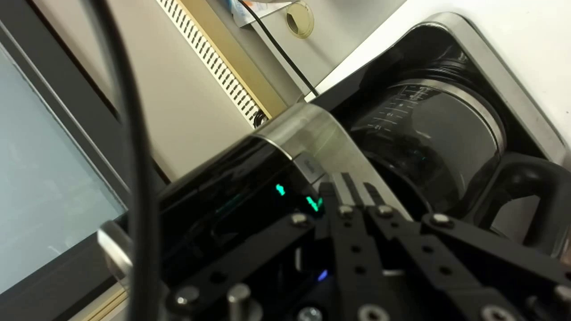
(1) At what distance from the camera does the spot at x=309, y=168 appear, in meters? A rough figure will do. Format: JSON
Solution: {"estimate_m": 0.18}
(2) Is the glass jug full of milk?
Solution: No, there is no milk in the glass jug.
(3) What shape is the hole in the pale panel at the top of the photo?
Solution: The hole is round.
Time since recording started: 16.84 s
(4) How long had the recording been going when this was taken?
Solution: The recording had been going for 16.84 s.
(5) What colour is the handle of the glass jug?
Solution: Black
